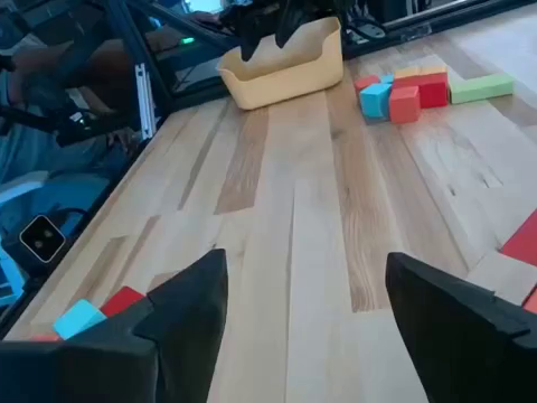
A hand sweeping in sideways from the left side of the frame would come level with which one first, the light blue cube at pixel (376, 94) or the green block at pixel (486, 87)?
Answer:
the light blue cube
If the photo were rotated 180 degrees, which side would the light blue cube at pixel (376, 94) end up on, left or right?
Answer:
left
